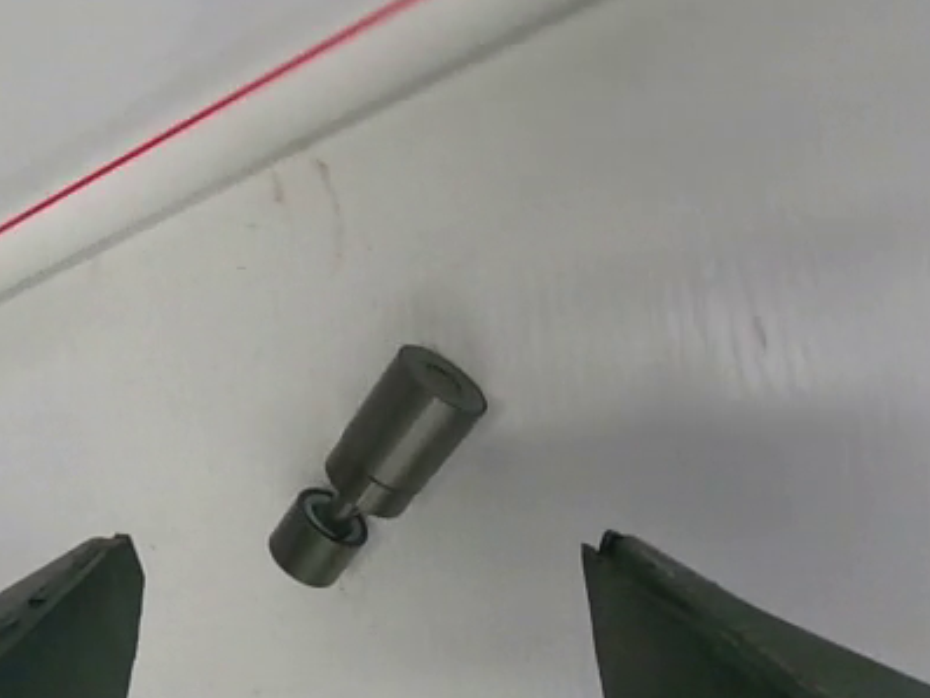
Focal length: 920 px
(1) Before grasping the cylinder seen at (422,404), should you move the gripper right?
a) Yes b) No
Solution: a
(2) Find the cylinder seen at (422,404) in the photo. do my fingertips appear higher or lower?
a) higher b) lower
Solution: b
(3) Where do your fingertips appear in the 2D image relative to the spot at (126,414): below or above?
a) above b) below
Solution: b
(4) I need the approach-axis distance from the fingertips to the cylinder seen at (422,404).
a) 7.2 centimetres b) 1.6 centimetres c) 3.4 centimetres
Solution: a
